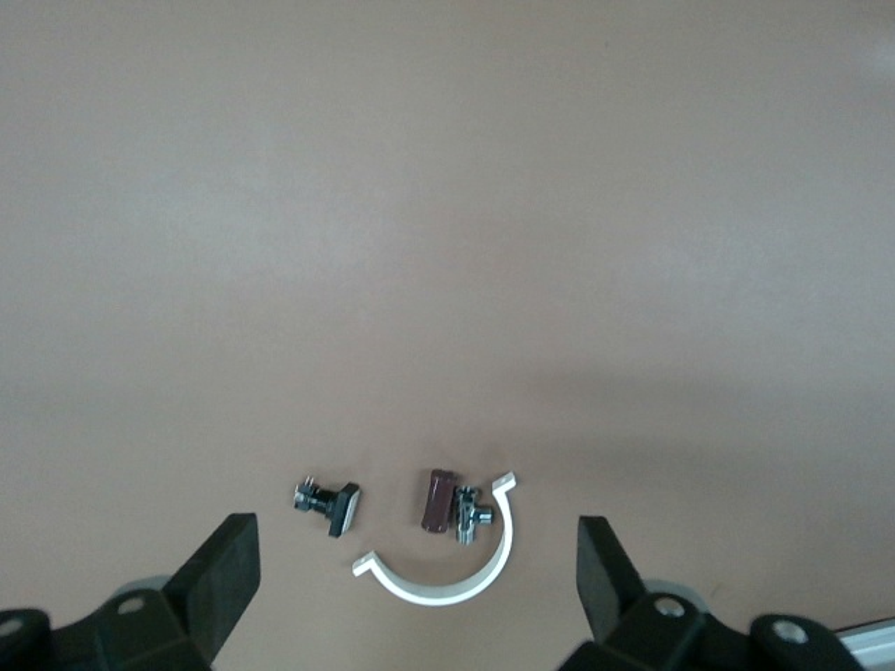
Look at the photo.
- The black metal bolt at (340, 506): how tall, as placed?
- About 0.03 m
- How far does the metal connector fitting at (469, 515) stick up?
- About 0.02 m
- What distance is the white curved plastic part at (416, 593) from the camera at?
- About 0.58 m
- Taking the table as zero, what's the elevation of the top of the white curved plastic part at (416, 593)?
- About 0.02 m
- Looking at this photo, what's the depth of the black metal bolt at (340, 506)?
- About 0.56 m
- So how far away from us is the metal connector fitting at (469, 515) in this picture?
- About 0.57 m
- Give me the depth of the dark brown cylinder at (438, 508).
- About 0.56 m
